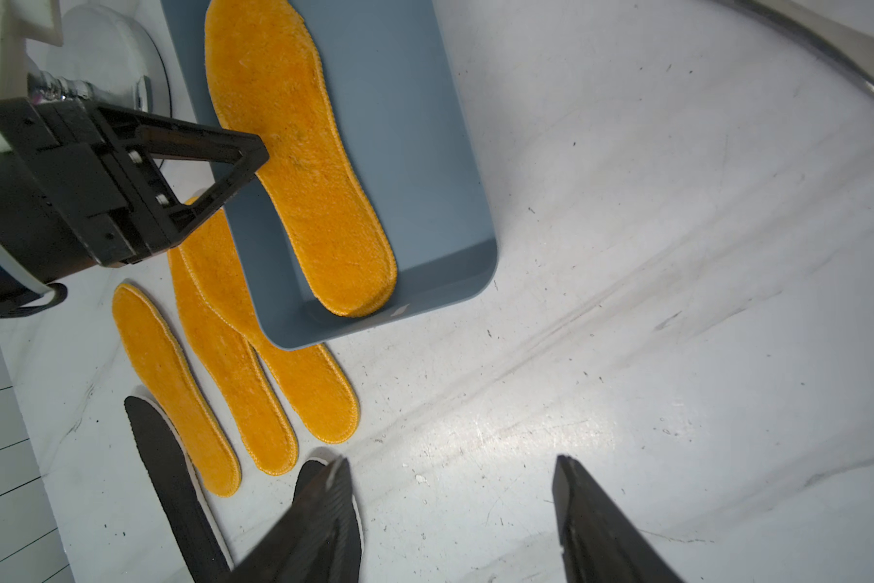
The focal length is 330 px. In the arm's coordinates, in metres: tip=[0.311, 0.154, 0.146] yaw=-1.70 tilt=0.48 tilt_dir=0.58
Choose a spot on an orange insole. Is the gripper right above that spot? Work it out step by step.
Orange insole: pixel (270, 100)
Where the gripper would land: (519, 351)
Gap right in the image ≈ -0.167 m
Gap up in the image ≈ 0.157 m
Image right, in the arm's axes = (cos(yaw), sin(yaw)) = (cos(-1.70), sin(-1.70)) = (-0.129, -0.992)
Image up, in the arm's axes = (-sin(yaw), cos(yaw)) = (0.992, -0.129)
Move = gap right × image right + gap up × image up = -0.167 × (-0.129, -0.992) + 0.157 × (0.992, -0.129) = (0.177, 0.145) m
Goal = tip + move = (0.311, 0.154) + (0.177, 0.145) = (0.488, 0.299) m
Distance to move = √(0.177² + 0.145²) = 0.229 m
Lined up (within 0.02 m)? 0.229 ≥ 0.02, so no
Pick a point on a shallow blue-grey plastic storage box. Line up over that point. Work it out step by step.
Shallow blue-grey plastic storage box: pixel (380, 45)
Where the gripper would land: (519, 351)
Gap right in the image ≈ -0.095 m
Gap up in the image ≈ 0.191 m
Image right, in the arm's axes = (cos(yaw), sin(yaw)) = (cos(-1.70), sin(-1.70)) = (-0.129, -0.992)
Image up, in the arm's axes = (-sin(yaw), cos(yaw)) = (0.992, -0.129)
Move = gap right × image right + gap up × image up = -0.095 × (-0.129, -0.992) + 0.191 × (0.992, -0.129) = (0.202, 0.070) m
Goal = tip + move = (0.311, 0.154) + (0.202, 0.070) = (0.513, 0.224) m
Distance to move = √(0.202² + 0.070²) = 0.214 m
Lined up before moving (within 0.02 m)? 0.214 ≥ 0.02, so no
